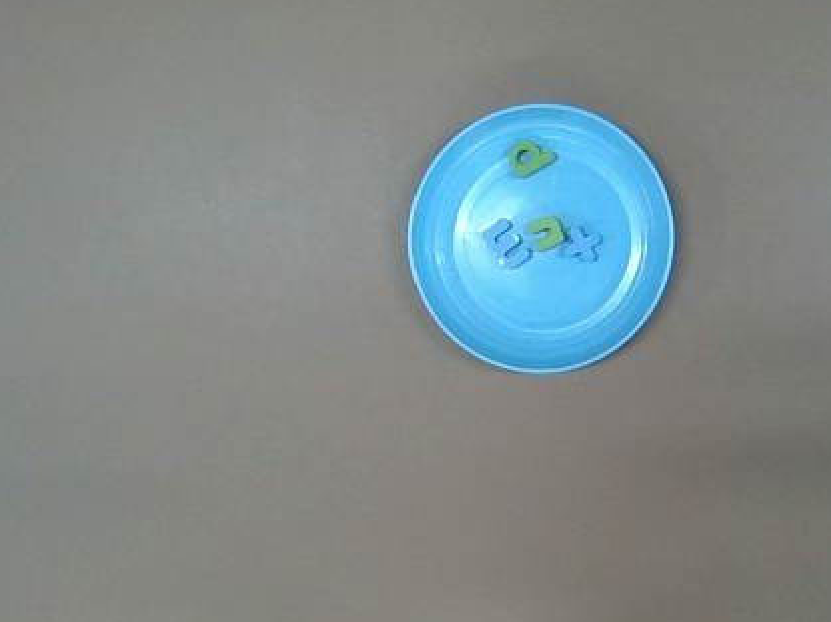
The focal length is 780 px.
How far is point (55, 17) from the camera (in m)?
0.601
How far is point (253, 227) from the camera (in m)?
0.620
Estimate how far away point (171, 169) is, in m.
0.616
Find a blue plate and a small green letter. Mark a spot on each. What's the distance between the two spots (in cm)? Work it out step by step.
Blue plate: pixel (539, 223), depth: about 59.5 cm
Small green letter: pixel (527, 157), depth: about 58.6 cm
Difference in the image plane: about 4.9 cm
Depth difference = 59.5 - 58.6 = 0.9 cm
Straight-line distance = sqrt(difference in the image plane^2 + depth difference^2) = sqrt(4.9^2 + 0.9^2) = 5.0 cm
